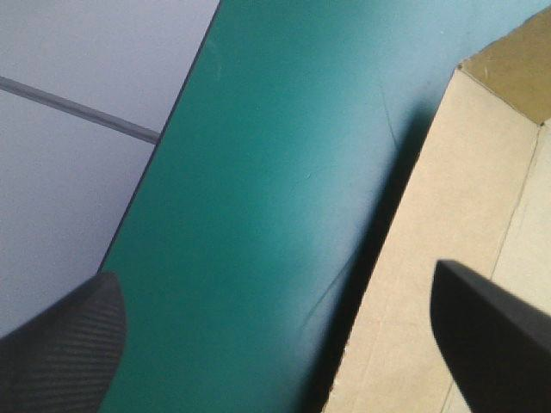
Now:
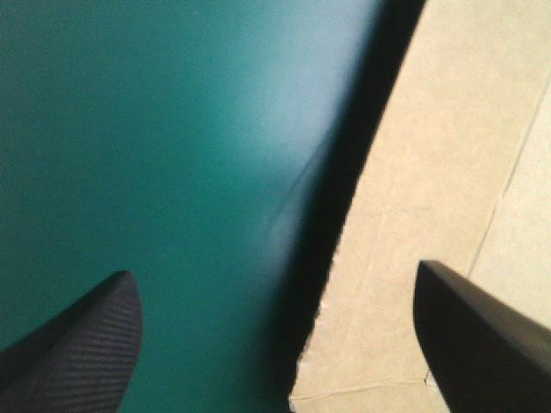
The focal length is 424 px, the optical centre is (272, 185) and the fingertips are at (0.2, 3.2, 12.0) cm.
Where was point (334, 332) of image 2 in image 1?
[343, 407]
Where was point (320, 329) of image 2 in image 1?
[333, 401]
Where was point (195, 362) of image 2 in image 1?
out of view
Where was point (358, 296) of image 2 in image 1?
[362, 381]
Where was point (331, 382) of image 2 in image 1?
out of view
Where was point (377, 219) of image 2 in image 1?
[376, 325]
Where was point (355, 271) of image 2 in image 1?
[360, 362]
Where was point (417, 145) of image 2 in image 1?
[404, 277]
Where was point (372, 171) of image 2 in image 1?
[372, 290]
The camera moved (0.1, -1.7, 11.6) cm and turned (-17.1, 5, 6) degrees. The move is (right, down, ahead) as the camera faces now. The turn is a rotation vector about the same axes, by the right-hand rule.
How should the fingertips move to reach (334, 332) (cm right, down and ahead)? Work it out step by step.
Same point in image 1: (343, 407)
Lens distortion: small
With the camera's turn undone = (343, 407) rotated by (17.1, -5, -6) degrees = (314, 257)
Disparity in y = 257 − 332 = -75 px
Pixels from centre = 257 − 185 = 72 px
Depth = (focal length × move down − pixels from centre × move ahead) ÷ disparity = (424 × (-1.7) − 72 × 11.6) ÷ (-75) = (-720.8 − 835.2) ÷ (-75) = -1556 ÷ (-75) = 20.7 cm
Right of the camera = (x − centre x) × depth ÷ focal length = (334 − 272) × 20.7 ÷ 424 = 3.0 cm
Down from the camera = (y − centre y) × depth ÷ focal length = (332 − 185) × 20.7 ÷ 424 = 7.2 cm
Offset = (right, down, depth) − fingertips = (3.0, 7.2, 20.7) − (0.2, 3.2, 12.0) = (2.8, 4.0, 8.7) cm
Would closing now pinch that exact spot? no
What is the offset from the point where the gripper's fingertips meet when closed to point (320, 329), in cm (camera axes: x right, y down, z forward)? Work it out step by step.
Same point in image 1: (333, 401)
Lens distortion: small
With the camera's turn undone = (333, 401) rotated by (17.1, -5, -6) degrees = (305, 253)
Disparity in y = 253 − 329 = -76 px
Pixels from centre = 253 − 185 = 68 px
Depth = (focal length × move down − pixels from centre × move ahead) ÷ disparity = (424 × (-1.7) − 68 × 11.6) ÷ (-76) = (-720.8 − 788.8) ÷ (-76) = -1509.6 ÷ (-76) = 19.9 cm
Right of the camera = (x − centre x) × depth ÷ focal length = (320 − 272) × 19.9 ÷ 424 = 2.3 cm
Down from the camera = (y − centre y) × depth ÷ focal length = (329 − 185) × 19.9 ÷ 424 = 6.8 cm
Offset = (right, down, depth) − fingertips = (2.3, 6.8, 19.9) − (0.2, 3.2, 12.0) = (2.1, 3.6, 7.9) cm
Would closing now pinch that exact spot? no
